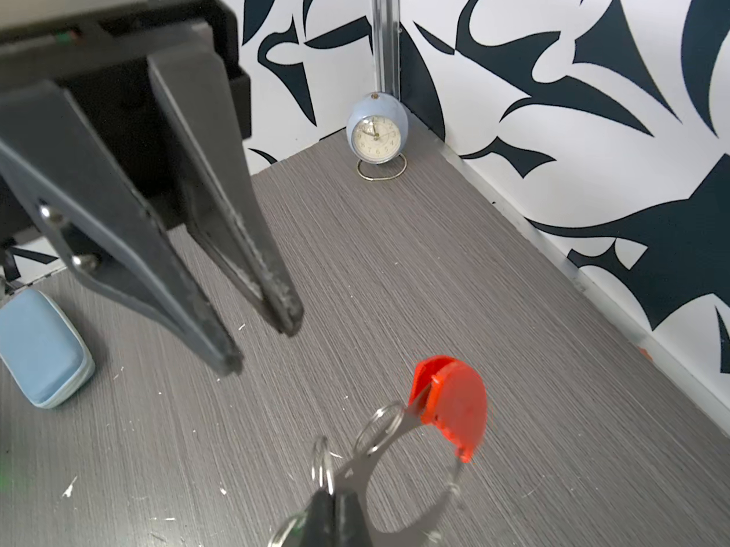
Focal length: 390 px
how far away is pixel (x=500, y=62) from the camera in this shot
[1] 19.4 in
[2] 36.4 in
1
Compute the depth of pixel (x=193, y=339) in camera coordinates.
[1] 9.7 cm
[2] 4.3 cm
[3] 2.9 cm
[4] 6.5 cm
1
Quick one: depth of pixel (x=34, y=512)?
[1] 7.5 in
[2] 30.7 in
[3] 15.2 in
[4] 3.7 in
3
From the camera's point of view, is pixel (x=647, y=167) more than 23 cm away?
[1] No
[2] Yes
2
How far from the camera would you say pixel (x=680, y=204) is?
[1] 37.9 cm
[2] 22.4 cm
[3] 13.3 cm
1
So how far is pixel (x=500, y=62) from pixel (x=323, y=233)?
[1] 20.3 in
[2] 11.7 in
2
